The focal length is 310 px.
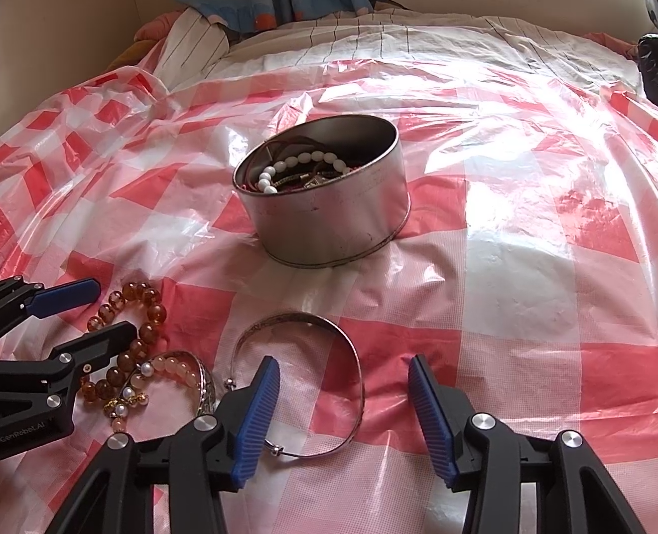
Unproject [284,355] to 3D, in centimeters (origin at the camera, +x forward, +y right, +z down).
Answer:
(13.2, -2.0, 3.9)

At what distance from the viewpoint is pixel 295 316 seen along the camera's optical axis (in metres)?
0.143

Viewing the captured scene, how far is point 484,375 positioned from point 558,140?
22.4 cm

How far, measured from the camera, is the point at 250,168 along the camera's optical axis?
0.188 m

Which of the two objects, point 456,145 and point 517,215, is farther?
point 456,145

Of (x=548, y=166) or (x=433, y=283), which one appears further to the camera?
(x=548, y=166)

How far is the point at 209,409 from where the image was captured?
0.120 m

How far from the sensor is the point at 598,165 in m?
0.165

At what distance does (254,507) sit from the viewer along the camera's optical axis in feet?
0.298

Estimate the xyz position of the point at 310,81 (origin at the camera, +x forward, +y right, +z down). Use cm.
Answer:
(36.6, -2.7, -25.3)

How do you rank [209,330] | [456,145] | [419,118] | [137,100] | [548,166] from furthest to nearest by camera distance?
[137,100]
[419,118]
[456,145]
[548,166]
[209,330]

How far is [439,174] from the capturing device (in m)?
0.188

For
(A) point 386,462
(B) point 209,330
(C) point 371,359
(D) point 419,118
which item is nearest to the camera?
(A) point 386,462

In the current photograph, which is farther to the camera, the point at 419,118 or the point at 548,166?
the point at 419,118

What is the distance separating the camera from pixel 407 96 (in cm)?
28.3

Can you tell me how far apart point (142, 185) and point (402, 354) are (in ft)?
0.775

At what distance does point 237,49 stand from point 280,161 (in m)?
0.681

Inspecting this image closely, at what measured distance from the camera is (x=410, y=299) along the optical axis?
0.135 metres

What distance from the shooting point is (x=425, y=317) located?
0.127 metres

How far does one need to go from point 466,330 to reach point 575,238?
0.292 ft

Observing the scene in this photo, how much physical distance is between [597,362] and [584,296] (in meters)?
0.034

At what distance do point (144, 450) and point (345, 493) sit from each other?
7.1 cm

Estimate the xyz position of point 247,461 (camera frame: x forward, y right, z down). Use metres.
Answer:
(0.069, -0.023, 0.052)
